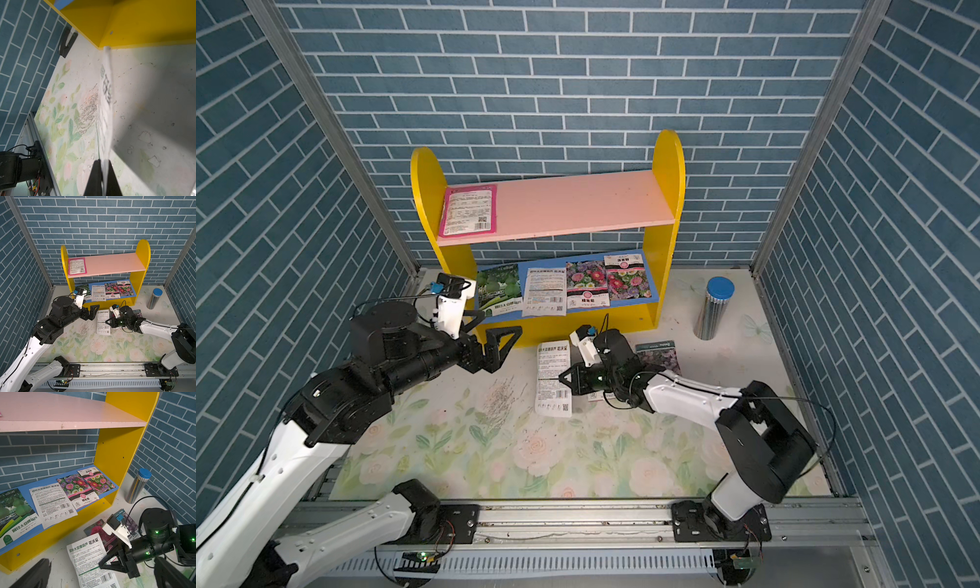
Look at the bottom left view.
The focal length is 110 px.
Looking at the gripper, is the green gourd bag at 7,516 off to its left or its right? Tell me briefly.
Left!
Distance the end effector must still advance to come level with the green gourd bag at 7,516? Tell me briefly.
Approx. 20.0 centimetres.
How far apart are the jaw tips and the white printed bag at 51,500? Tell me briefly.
Looks like 34.5 centimetres.
